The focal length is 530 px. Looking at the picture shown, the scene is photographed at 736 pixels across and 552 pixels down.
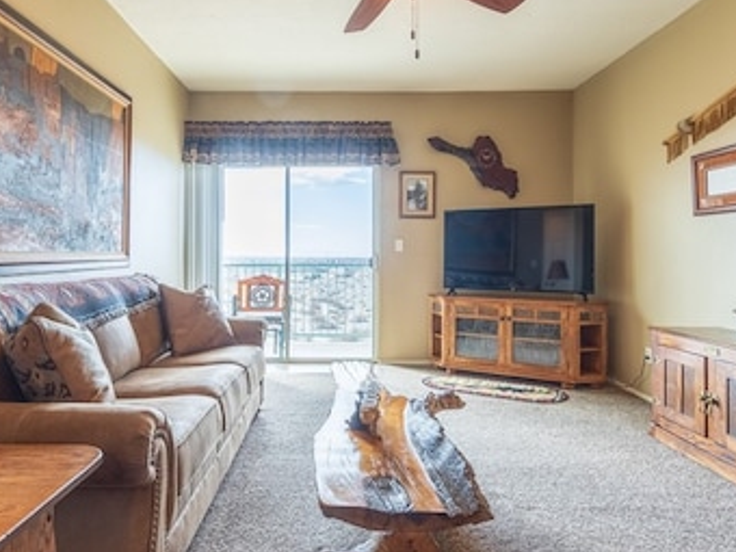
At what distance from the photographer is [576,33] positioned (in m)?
3.72

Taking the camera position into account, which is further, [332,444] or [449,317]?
[449,317]

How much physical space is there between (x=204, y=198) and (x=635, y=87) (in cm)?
365

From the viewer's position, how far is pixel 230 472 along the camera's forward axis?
248cm

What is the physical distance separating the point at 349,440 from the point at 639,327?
119 inches

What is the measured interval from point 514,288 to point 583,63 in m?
1.89

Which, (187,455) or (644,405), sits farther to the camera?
(644,405)

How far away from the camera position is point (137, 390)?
7.23ft

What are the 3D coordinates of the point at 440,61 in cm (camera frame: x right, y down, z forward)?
(55, -171, 419)

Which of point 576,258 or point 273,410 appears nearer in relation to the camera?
point 273,410

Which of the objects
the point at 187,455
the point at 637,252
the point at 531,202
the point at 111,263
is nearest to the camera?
the point at 187,455

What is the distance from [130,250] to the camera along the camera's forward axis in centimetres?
356

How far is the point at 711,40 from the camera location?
324 cm

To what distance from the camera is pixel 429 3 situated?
10.4 feet

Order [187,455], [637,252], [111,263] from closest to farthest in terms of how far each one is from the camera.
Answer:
1. [187,455]
2. [111,263]
3. [637,252]

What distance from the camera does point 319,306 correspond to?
18.1 feet

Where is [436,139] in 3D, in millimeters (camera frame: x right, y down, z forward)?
(609, -1278, 4937)

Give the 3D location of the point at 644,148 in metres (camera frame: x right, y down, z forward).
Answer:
(1.99, -0.94, 3.99)

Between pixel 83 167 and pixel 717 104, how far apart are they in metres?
3.63

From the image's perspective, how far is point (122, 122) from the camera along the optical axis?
3.32 m

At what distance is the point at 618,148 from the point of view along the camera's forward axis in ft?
14.2

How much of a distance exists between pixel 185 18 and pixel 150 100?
81 cm

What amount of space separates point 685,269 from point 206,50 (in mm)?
3648
